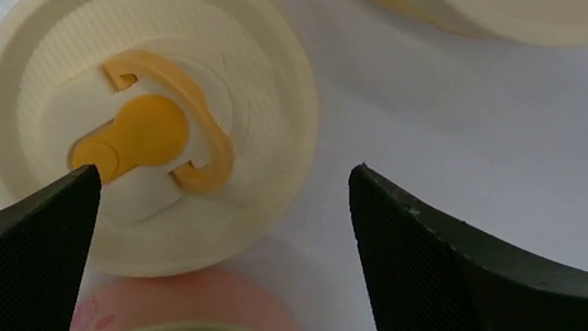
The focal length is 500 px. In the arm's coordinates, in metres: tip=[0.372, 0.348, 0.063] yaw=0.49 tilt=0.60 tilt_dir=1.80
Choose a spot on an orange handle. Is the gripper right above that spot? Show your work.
Orange handle: at (197, 98)
Where the gripper would land: (214, 167)
Offset right in the image ~ -0.006 m
Offset up in the image ~ 0.023 m
Image right, in the arm's axes = (cos(yaw), sin(yaw)) = (cos(0.49), sin(0.49)) = (0.882, 0.471)
Image up, in the arm's axes = (-sin(yaw), cos(yaw)) = (-0.471, 0.882)
Move = offset right * image right + offset up * image up = -0.006 * (0.882, 0.471) + 0.023 * (-0.471, 0.882) = (-0.016, 0.017) m
Target = tip + move = (0.372, 0.348) + (-0.016, 0.017) = (0.356, 0.365) m
Length of the move = sqrt((-0.016)**2 + 0.017**2) = 0.023 m
Lined up (within 0.02 m)? 0.023 >= 0.02, so no
